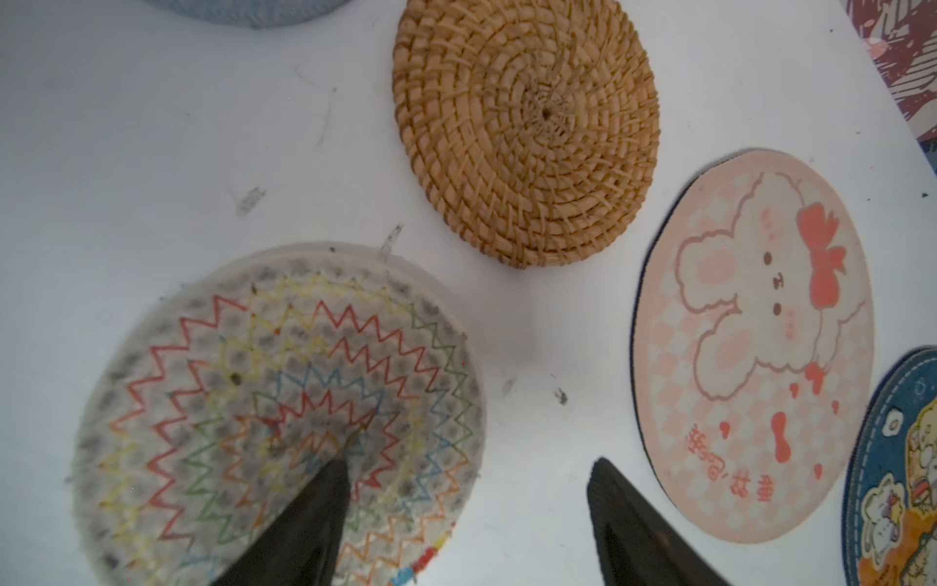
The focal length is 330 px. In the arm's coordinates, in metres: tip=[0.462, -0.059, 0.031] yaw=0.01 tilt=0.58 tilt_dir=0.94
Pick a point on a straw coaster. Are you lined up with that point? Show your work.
Straw coaster: at (525, 94)
Spot straight below the gripper: (450, 447)
Gap right in the picture ≈ 0.027 m
Gap up in the picture ≈ 0.114 m
Picture right, in the arm's axes = (cos(yaw), sin(yaw)) = (cos(0.01), sin(0.01)) = (1.000, 0.010)
Picture up, in the arm's axes = (-sin(yaw), cos(yaw)) = (-0.010, 1.000)
Move = gap right · picture right + gap up · picture up = 0.027 · (1.000, 0.010) + 0.114 · (-0.010, 1.000) = (0.026, 0.114) m
Goal = tip + move = (0.462, -0.059) + (0.026, 0.114) = (0.488, 0.055) m
Length of the move = √(0.026² + 0.114²) = 0.117 m
Lined up (within 0.02 m)? 0.117 ≥ 0.02, so no
